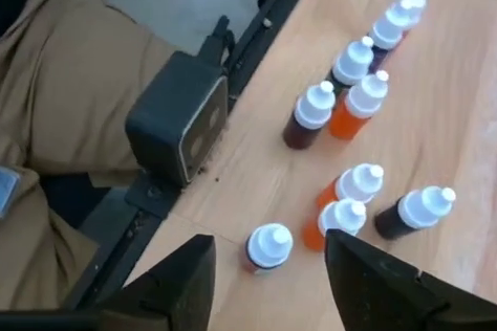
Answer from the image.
If a robot asked for the item further right, in the camera's view, chose wrongly, which did it take, the loose food coloring bottles at pixel (360, 182) or the single white-capped bottle at pixel (268, 247)?
the single white-capped bottle
If a plate must go to the left of both the single white-capped bottle at pixel (268, 247) and the loose food coloring bottles at pixel (360, 182) in the image, which one must it go beside, the loose food coloring bottles at pixel (360, 182) or the single white-capped bottle at pixel (268, 247)?
the single white-capped bottle
If you scatter-plot the objects' pixel coordinates on matplotlib's default y-up axes without inverting them, which of the loose food coloring bottles at pixel (360, 182) or the single white-capped bottle at pixel (268, 247) is plotted lower?
the loose food coloring bottles
